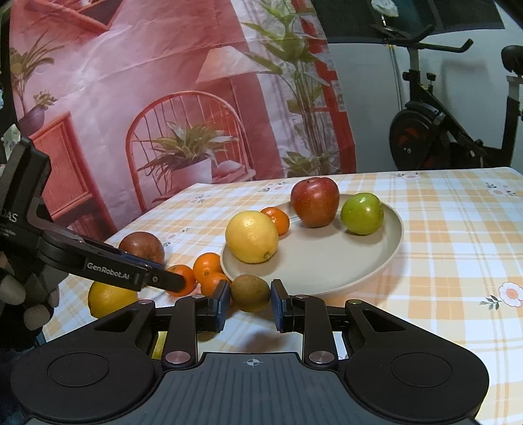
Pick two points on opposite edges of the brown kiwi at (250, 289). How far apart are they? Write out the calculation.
Physical span ~ 2.2 cm
Edge pixels: (250, 274), (250, 312)
Span in pixels = 312 - 274 = 38 px
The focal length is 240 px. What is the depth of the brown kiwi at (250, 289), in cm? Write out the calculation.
Distance from the camera = focal length * physical span / span in pixels = 240 * 2.2 / 38 = 13.9 cm
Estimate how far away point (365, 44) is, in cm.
108.4
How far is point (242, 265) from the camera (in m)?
0.259
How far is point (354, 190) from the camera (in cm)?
37.7
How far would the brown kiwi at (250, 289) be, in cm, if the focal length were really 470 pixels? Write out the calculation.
Distance from the camera = focal length * physical span / span in pixels = 470 * 2.2 / 38 = 27.2 cm
